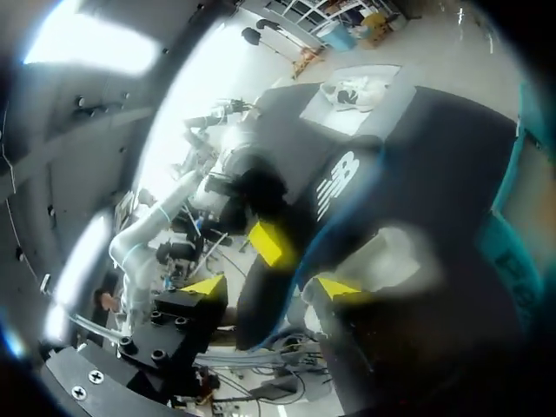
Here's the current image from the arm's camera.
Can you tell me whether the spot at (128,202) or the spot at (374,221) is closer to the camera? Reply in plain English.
the spot at (374,221)
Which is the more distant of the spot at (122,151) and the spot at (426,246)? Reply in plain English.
Probably the spot at (122,151).
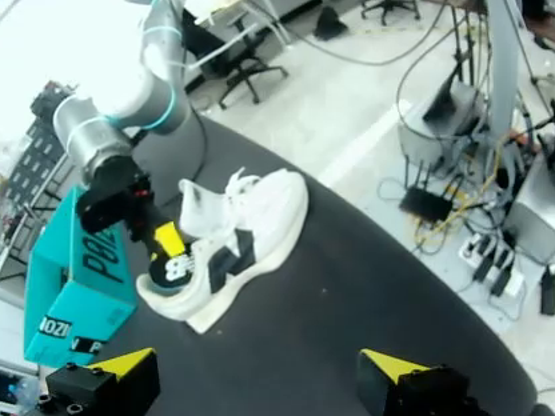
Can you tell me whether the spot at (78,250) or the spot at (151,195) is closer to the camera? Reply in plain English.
the spot at (151,195)
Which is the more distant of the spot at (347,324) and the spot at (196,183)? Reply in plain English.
Probably the spot at (196,183).
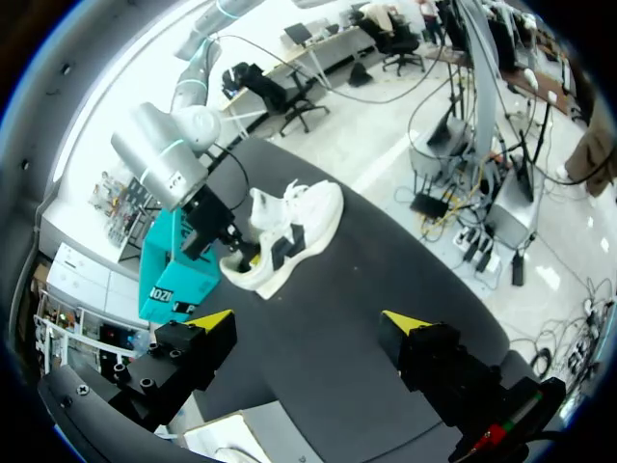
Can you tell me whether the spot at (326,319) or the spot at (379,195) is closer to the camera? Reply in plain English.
the spot at (326,319)
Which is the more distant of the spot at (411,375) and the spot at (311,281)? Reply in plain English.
Probably the spot at (311,281).
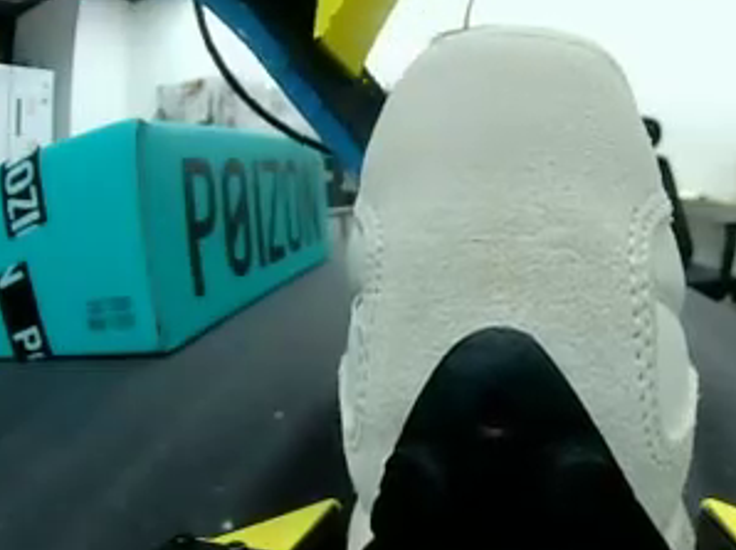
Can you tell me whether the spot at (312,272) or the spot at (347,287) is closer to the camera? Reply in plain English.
the spot at (347,287)
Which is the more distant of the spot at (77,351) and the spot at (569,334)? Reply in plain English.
Probably the spot at (77,351).
